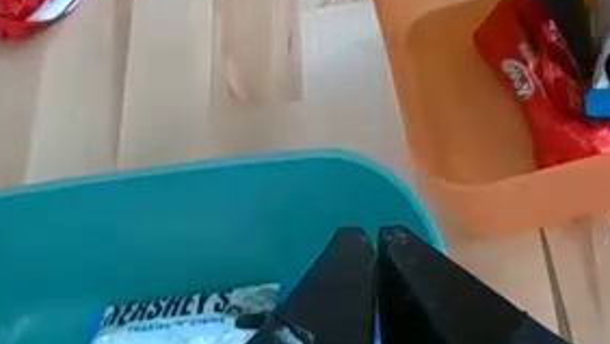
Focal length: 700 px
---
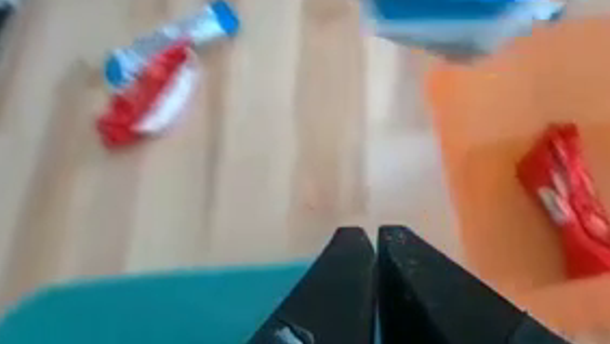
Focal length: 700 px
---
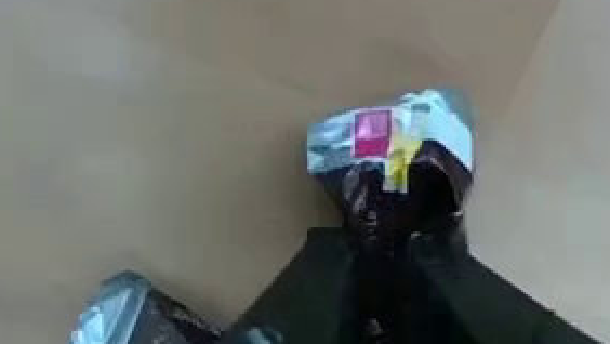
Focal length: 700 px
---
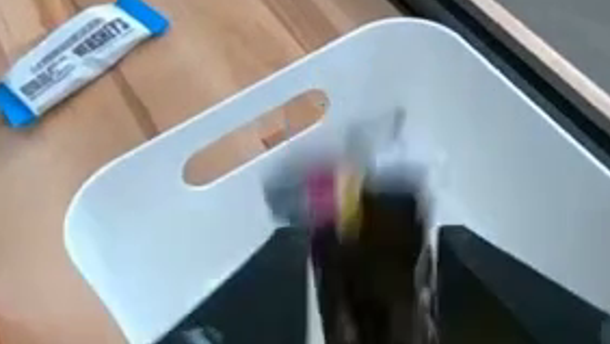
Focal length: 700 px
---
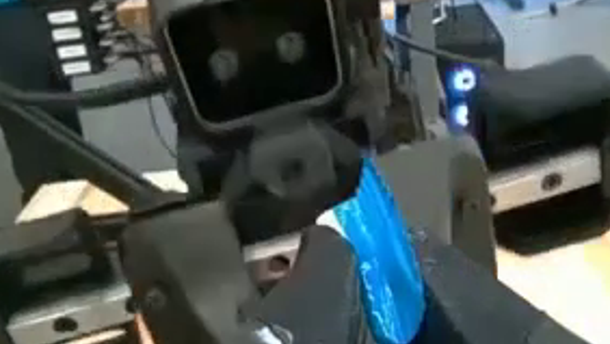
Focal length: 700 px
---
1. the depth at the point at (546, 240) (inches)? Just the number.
8.7
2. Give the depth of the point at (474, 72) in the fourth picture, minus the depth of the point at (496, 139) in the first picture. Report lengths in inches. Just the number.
-2.1
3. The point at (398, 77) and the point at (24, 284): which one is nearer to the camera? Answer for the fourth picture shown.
point at (398, 77)
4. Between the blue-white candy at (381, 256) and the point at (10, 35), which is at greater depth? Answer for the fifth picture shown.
point at (10, 35)
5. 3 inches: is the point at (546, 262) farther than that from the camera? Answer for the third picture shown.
Yes
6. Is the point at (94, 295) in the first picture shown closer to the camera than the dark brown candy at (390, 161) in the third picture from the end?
No
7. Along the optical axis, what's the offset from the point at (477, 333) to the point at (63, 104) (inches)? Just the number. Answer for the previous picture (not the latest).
10.3
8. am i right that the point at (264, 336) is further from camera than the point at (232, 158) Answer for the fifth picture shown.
No
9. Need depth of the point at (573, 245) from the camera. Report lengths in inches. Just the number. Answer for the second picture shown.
11.9
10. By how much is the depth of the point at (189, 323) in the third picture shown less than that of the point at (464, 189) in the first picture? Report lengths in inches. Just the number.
3.3
